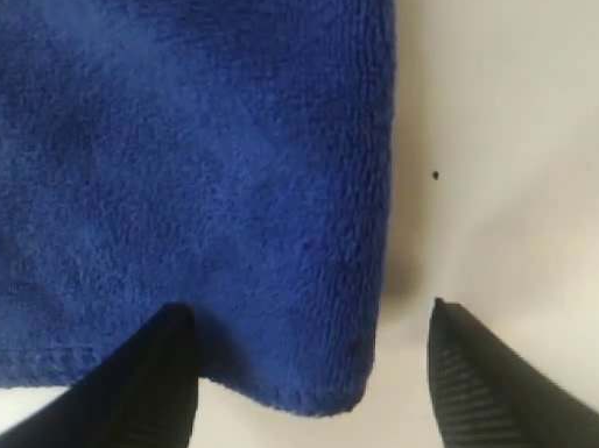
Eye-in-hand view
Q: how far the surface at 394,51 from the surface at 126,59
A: 5.2 centimetres
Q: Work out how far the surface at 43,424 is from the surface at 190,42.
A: 6.8 centimetres
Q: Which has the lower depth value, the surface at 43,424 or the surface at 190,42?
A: the surface at 43,424
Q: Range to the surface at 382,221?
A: 10.9 centimetres
